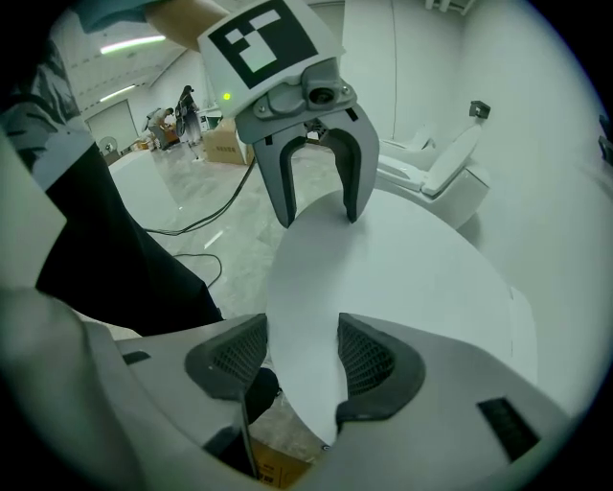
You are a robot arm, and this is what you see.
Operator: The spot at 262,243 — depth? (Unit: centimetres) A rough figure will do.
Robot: About 84 centimetres from the camera.
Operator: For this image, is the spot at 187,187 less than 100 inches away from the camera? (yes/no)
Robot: yes
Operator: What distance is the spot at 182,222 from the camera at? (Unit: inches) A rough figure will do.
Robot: 36 inches, roughly.
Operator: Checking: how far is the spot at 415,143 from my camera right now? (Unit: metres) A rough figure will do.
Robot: It's 1.11 metres away.
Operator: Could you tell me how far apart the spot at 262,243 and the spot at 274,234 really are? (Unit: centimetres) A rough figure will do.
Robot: approx 9 centimetres
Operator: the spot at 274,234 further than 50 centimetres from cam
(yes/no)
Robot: yes
